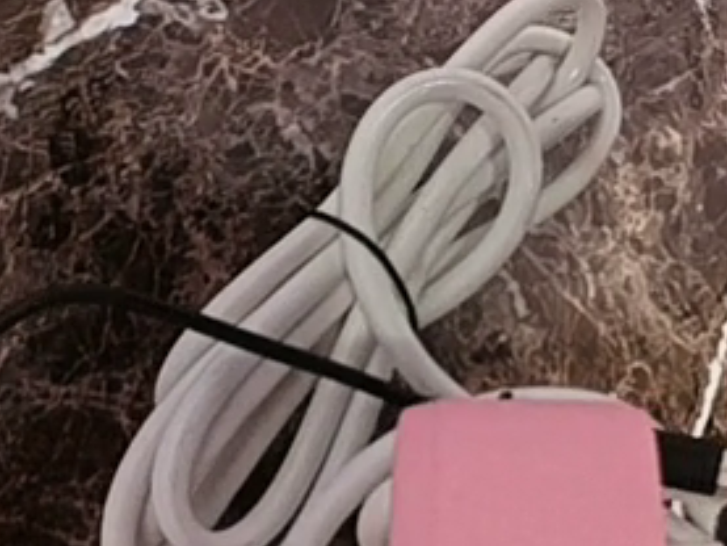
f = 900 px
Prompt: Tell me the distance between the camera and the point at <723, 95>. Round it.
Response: about 34 cm

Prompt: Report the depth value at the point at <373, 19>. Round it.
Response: about 26 cm

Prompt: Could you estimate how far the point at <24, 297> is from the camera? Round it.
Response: about 19 cm

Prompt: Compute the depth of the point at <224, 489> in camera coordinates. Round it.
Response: about 18 cm

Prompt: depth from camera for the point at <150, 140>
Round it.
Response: about 21 cm

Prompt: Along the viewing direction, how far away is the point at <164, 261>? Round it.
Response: about 21 cm

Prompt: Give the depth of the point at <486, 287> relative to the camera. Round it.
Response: about 25 cm

